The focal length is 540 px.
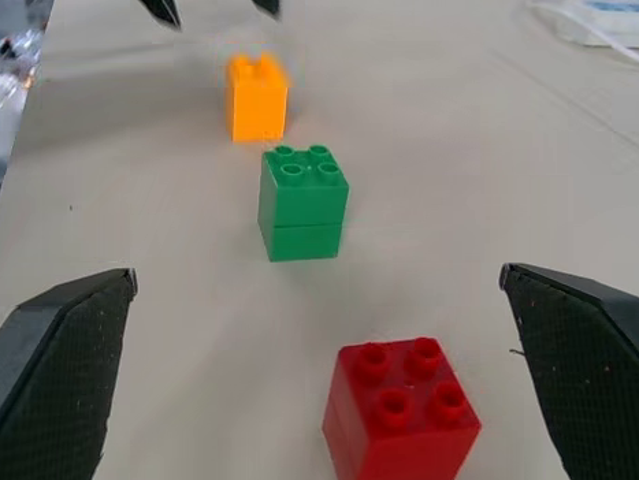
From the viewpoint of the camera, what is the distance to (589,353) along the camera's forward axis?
7.8 cm

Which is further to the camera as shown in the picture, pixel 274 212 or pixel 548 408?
pixel 274 212

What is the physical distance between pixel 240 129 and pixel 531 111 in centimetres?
22.6

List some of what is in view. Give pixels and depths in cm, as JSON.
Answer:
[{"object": "red cube", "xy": [401, 425], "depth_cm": 13.6}]

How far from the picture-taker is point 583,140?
37.7 centimetres

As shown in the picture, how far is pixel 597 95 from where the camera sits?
1.487 ft

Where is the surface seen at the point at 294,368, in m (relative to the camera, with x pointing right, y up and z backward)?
(-0.009, -0.046, -0.193)

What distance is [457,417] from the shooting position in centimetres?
14.0

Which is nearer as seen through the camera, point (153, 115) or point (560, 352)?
point (560, 352)

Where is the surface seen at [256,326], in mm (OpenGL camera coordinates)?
(-24, -33, -207)

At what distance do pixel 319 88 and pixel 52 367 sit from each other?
0.352 metres

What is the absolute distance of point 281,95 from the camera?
0.308 metres

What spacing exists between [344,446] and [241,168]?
18.0 cm

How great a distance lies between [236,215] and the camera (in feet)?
0.861

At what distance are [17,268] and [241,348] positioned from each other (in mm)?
101

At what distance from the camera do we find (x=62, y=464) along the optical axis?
67mm

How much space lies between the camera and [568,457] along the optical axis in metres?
0.082

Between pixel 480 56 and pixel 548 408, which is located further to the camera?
pixel 480 56
